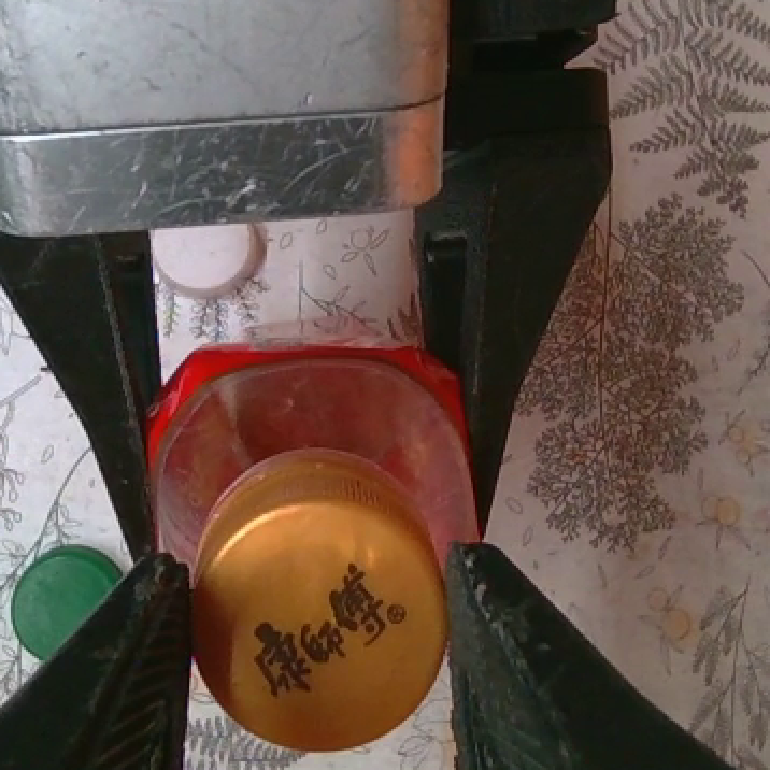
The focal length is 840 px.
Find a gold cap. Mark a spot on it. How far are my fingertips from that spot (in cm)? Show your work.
Where the fingertips would meet: pixel (317, 587), depth ~ 9.6 cm
Gold cap: pixel (319, 616), depth ~ 9.3 cm
Forward = object depth - fingertip depth = 9.3 - 9.6 = -0.3 cm
Right of the fingertips ~ 0.0 cm
Down from the fingertips ~ 0.2 cm
Straight-line distance = sqrt(forward**2 + right**2 + down**2) = sqrt((-0.3)**2 + 0.0**2 + 0.2**2) = 0.4 cm
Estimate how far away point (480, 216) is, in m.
0.134
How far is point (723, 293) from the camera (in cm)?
33.6
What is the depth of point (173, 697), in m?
0.084
